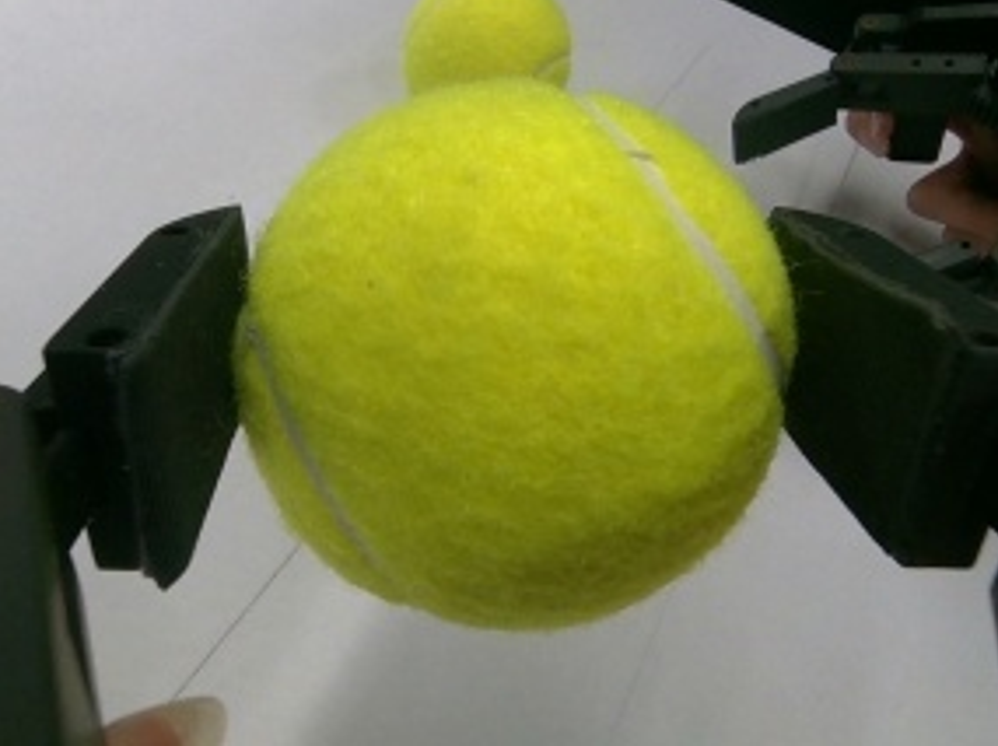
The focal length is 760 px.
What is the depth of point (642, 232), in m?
0.08
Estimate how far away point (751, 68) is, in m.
0.42
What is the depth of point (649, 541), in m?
0.08
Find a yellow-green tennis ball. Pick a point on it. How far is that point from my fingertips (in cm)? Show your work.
Where the fingertips would meet: pixel (488, 293), depth ≈ 10.8 cm
Yellow-green tennis ball: pixel (488, 22), depth ≈ 26.9 cm
Ahead = object depth - fingertip depth = 26.9 - 10.8 = 16.1 cm
Right of the fingertips ≈ 0.7 cm
Down from the fingertips ≈ -10.3 cm
Straight-line distance = sqrt(ahead^2 + right^2 + down^2) = sqrt(16.1^2 + 0.7^2 + (-10.3)^2) = 19.1 cm
